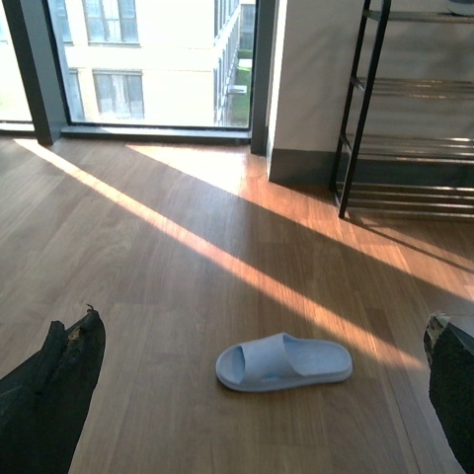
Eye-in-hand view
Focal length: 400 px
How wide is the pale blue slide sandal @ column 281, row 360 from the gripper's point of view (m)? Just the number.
0.089
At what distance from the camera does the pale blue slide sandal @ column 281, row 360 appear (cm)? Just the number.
65.0
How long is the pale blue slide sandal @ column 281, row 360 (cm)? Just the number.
23.1
